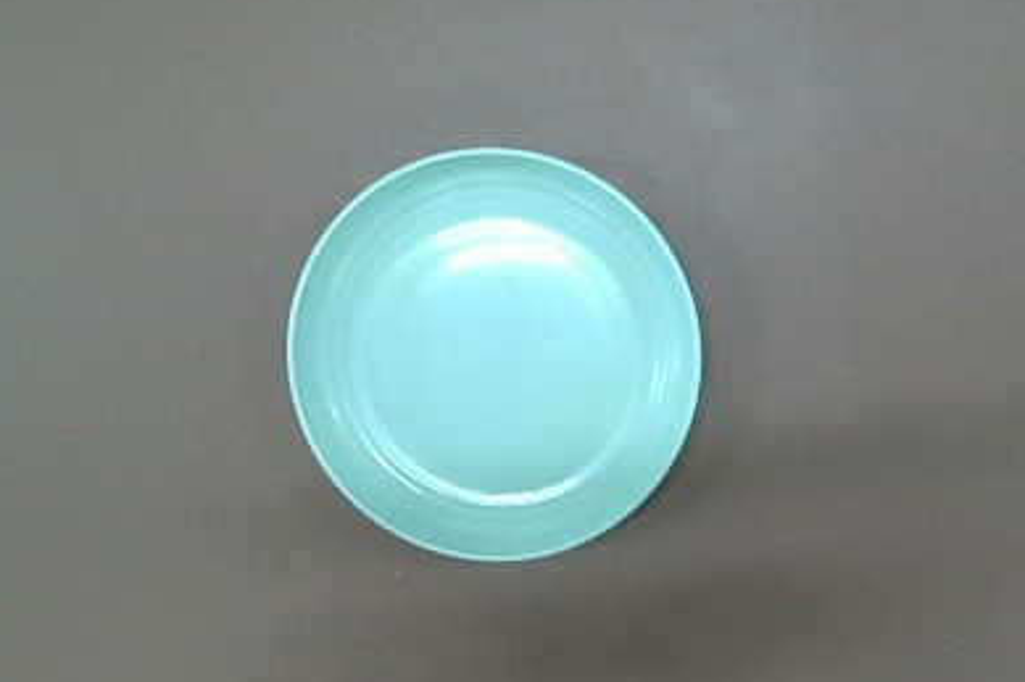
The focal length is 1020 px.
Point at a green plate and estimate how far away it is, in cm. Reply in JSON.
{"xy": [496, 325], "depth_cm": 50.2}
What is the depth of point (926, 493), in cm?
51.4
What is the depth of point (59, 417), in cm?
52.0
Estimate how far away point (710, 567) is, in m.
0.52
